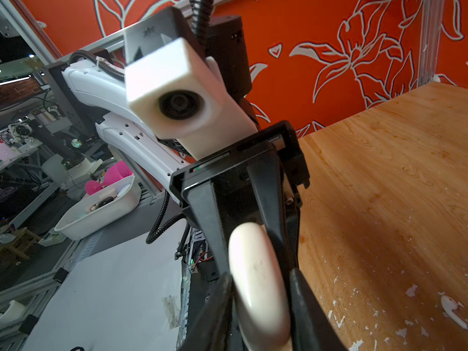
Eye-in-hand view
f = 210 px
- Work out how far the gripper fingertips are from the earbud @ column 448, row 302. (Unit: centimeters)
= 30.8
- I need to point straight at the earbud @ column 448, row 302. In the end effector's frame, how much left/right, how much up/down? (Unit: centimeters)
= 23.7 right, 17.4 down
